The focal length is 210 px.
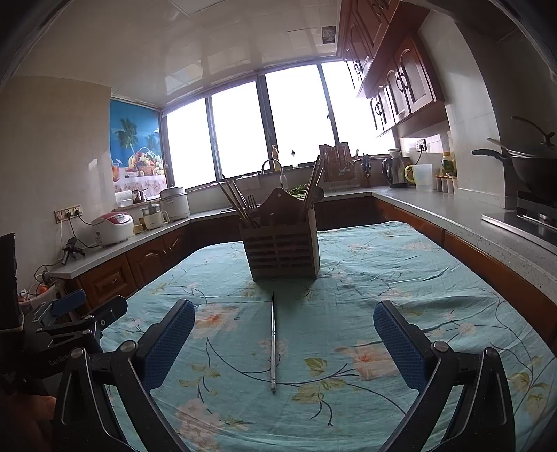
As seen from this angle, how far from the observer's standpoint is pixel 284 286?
1.262 ft

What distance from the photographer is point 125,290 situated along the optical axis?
88.9 cm

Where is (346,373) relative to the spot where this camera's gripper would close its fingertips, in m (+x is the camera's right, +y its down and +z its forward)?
(0.062, 0.097, 0.044)

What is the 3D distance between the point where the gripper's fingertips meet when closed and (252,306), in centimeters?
22.5

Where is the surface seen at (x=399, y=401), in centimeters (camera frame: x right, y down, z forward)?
(10.1, 14.0, 12.3)

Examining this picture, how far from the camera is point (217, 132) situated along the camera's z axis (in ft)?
6.544

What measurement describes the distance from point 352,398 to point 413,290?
202 millimetres

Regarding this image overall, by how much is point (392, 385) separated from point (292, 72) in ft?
7.880

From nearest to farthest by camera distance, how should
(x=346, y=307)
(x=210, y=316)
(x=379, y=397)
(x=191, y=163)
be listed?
(x=379, y=397) → (x=346, y=307) → (x=210, y=316) → (x=191, y=163)

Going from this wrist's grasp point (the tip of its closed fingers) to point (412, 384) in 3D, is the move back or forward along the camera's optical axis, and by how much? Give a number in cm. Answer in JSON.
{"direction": "back", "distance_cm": 7.0}

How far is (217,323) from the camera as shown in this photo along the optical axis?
0.298 meters

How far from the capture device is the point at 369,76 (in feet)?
3.555

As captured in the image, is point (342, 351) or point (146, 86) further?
point (146, 86)

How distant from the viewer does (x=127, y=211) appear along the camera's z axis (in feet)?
4.673

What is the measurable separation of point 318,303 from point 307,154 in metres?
1.840

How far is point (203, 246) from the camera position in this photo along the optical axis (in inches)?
61.84

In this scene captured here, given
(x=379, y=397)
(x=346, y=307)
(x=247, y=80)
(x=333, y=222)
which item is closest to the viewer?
(x=379, y=397)

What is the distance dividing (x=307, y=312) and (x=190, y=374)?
0.182 metres

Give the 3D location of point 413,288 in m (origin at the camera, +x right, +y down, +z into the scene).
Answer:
(0.204, 0.078, 0.283)

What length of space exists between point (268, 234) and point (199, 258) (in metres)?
0.352

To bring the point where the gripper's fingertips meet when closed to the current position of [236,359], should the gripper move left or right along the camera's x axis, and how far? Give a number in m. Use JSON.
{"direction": "left", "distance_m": 0.054}

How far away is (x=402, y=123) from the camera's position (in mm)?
1128

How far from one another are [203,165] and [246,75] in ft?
3.596

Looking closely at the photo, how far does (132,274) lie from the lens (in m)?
0.959

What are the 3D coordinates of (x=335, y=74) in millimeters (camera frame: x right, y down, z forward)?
(530, -1633, 1628)

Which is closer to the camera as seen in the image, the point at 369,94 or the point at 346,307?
the point at 346,307

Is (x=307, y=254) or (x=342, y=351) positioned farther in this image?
(x=307, y=254)
